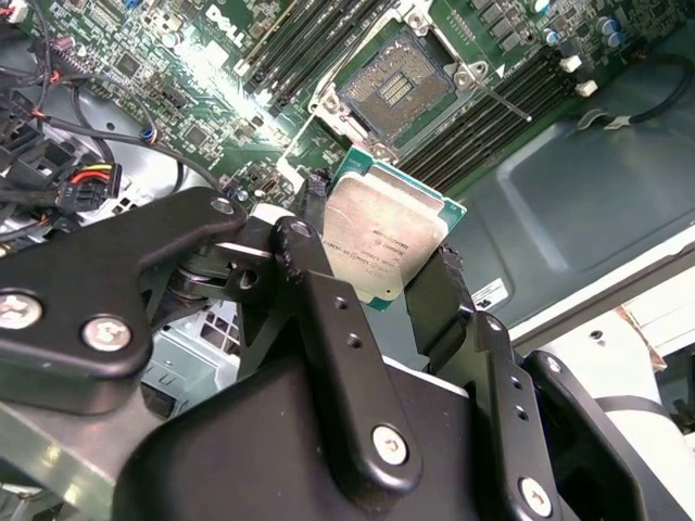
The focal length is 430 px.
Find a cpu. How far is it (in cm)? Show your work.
Pixel: (382, 241)
Edge pixels: (324, 204), (426, 261)
Apparent size = sqrt((426 - 324)^2 + (261 - 204)^2) = 117 px
Actual size ≈ 4.1 cm
Depth = focal length * actual size / apparent size = 430 * 4.1 / 117 = 15.1 cm
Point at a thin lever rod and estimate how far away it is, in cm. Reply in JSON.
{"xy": [498, 99], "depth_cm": 27.6}
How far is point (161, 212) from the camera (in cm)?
9.4
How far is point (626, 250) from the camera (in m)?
0.195
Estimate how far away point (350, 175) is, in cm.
14.1
